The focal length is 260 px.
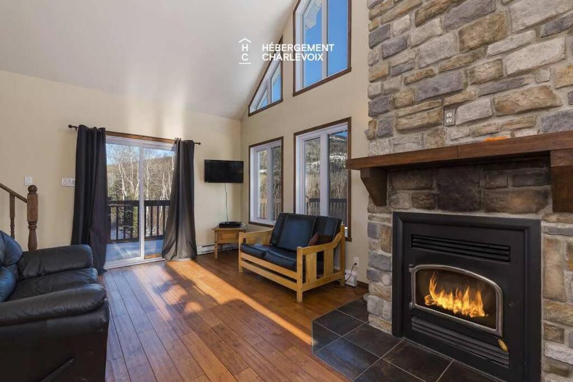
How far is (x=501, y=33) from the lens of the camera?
5.08 ft

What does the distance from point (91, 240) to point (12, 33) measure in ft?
8.88

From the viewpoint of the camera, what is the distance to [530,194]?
1482mm

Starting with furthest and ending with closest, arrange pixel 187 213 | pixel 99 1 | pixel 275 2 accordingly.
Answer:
pixel 187 213 > pixel 275 2 > pixel 99 1

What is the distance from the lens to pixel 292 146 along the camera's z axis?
13.5 ft

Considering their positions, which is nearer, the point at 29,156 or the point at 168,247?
the point at 29,156

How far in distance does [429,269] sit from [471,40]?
62.8 inches

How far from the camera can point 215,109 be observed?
4980 millimetres

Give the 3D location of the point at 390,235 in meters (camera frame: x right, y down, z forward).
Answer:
(0.85, 0.37, 2.10)

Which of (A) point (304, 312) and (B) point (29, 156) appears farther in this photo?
(B) point (29, 156)

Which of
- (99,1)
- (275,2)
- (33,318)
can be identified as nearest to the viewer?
(33,318)

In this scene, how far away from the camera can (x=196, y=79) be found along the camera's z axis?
14.2ft

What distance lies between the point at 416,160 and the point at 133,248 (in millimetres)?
4533

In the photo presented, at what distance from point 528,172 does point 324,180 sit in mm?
2344

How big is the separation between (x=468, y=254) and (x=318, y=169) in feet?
7.64

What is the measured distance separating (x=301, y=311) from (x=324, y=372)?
87 centimetres

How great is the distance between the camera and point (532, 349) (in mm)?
1477

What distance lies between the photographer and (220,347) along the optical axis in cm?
197

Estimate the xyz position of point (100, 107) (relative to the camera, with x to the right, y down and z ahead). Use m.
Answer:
(-2.86, -1.28, 3.93)

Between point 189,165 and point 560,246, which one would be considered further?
point 189,165

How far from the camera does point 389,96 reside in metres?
2.09

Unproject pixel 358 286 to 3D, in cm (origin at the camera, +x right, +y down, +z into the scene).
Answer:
(88, 116, 311)

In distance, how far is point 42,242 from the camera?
139 inches
